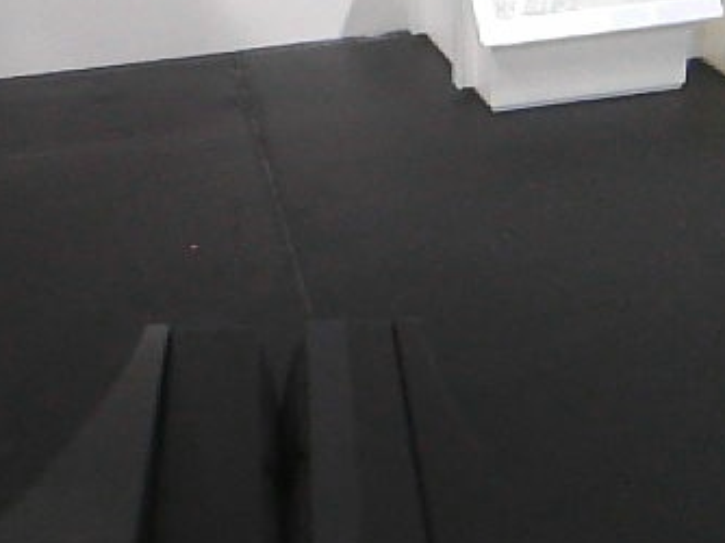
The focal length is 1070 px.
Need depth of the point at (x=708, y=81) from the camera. Estimated at 28.3 inches.
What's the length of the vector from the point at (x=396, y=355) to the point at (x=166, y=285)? 16.9 inches
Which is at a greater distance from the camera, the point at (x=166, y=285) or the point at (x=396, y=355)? The point at (x=166, y=285) is deeper.
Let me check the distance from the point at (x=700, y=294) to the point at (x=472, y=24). Around 10.0 inches.
